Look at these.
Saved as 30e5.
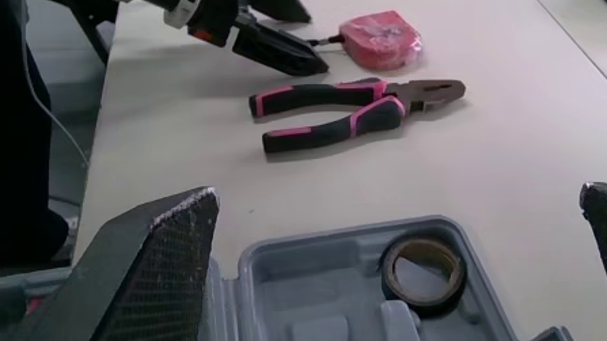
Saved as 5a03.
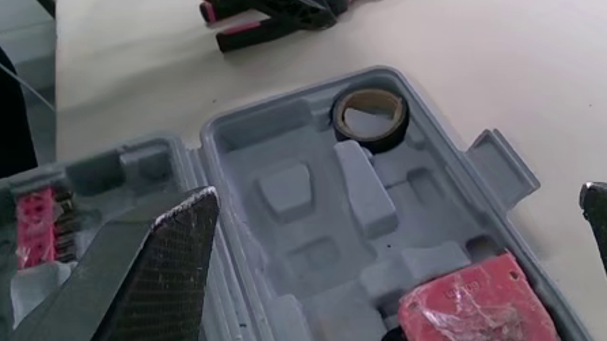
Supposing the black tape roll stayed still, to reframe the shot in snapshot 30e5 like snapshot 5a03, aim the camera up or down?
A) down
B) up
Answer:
A
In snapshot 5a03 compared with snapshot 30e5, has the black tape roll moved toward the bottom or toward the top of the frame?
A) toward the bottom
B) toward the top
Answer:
B
